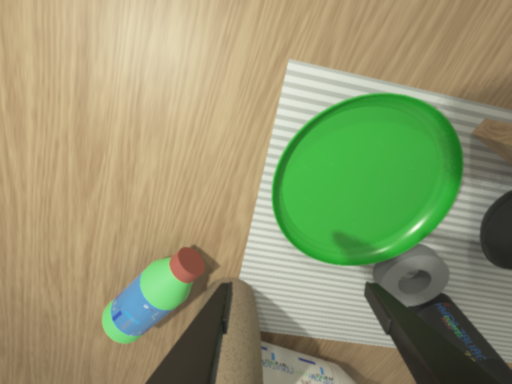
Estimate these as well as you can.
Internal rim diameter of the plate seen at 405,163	15.2 centimetres
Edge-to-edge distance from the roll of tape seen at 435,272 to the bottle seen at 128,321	17.2 centimetres
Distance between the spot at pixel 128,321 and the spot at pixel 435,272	29.3 centimetres
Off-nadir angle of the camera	25°
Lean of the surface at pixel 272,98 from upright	90°
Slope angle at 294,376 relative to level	64°
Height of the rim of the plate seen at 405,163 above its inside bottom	1.5 centimetres
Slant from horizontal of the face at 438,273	0°
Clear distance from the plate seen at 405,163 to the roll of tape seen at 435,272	0.9 centimetres
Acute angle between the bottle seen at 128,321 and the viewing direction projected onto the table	46°
